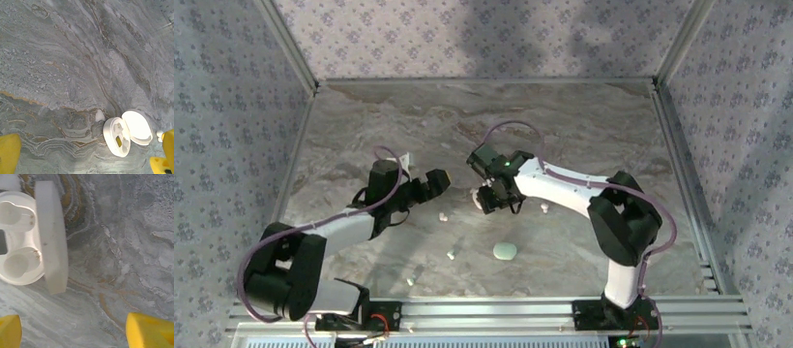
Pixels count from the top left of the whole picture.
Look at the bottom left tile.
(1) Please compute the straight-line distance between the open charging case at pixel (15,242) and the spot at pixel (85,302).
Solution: They're about 7.0 cm apart.
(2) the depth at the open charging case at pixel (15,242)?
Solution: It's about 11.0 cm away.
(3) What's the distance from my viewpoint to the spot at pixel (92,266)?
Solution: Maybe 13.8 cm.
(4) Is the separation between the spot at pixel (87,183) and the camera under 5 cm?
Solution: no
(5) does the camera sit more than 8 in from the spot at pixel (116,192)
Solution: no
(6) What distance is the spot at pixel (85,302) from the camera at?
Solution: 14.3 cm from the camera.
